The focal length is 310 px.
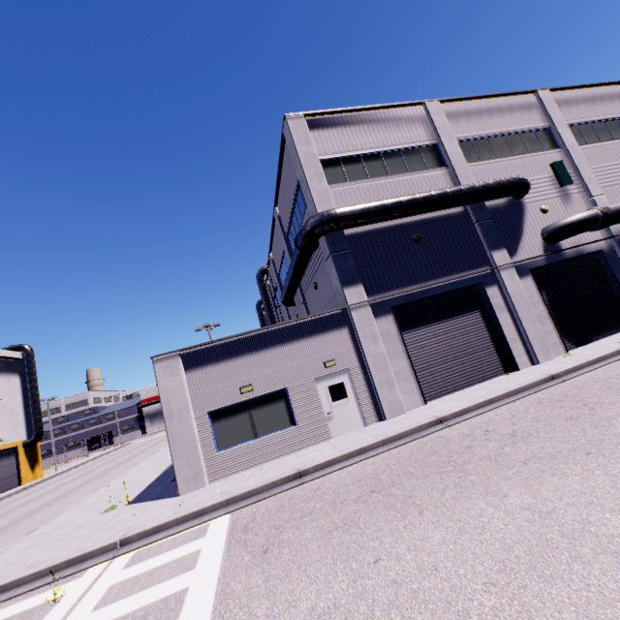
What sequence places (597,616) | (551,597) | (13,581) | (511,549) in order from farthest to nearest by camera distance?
1. (13,581)
2. (511,549)
3. (551,597)
4. (597,616)

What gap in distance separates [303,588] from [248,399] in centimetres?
781

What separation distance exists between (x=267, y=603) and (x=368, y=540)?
1.82 metres

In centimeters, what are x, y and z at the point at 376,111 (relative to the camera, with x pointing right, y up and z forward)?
(356, 1062, 1662)

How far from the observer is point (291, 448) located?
1180cm

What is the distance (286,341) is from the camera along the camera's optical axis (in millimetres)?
12773

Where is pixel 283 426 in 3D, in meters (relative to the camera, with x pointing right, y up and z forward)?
(-1.04, -4.55, 12.07)

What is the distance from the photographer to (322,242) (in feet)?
47.8

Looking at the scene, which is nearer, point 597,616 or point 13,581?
point 597,616

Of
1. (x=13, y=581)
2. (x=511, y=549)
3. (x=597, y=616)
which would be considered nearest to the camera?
(x=597, y=616)

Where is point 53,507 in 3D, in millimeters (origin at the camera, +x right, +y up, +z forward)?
(-14400, -11079, 17422)

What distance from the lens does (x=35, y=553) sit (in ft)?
30.2

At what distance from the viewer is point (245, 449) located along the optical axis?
37.8 ft

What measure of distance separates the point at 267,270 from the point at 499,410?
28.3 metres

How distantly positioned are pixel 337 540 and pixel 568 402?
791 cm

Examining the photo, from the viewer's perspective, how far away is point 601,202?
17562mm

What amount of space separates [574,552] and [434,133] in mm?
18604

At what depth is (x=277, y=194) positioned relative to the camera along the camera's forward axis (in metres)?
21.4

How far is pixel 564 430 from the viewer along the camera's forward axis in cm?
721

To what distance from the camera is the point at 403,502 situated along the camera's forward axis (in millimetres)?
6191

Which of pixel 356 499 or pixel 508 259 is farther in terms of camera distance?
pixel 508 259

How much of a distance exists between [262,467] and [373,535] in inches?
261

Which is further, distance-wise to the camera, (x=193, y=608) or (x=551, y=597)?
(x=193, y=608)
